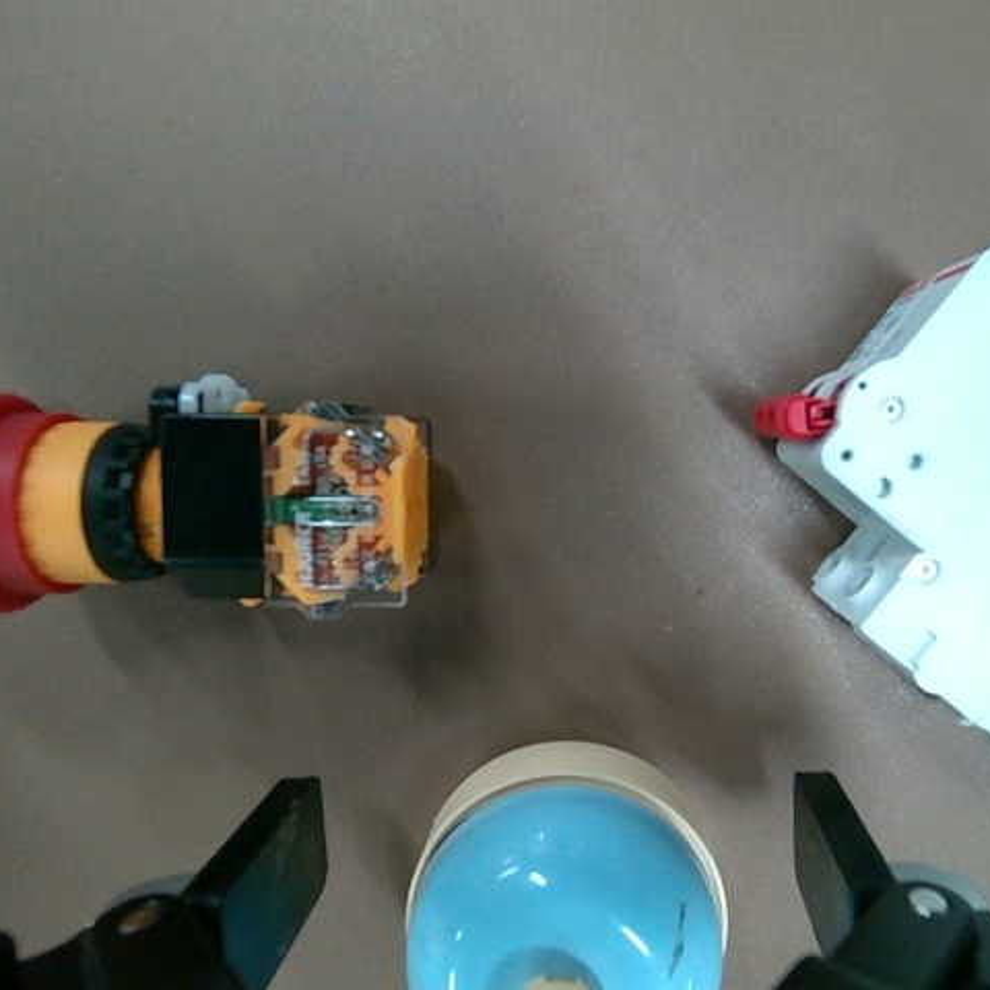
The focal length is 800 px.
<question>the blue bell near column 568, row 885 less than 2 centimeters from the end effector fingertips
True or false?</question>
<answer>false</answer>
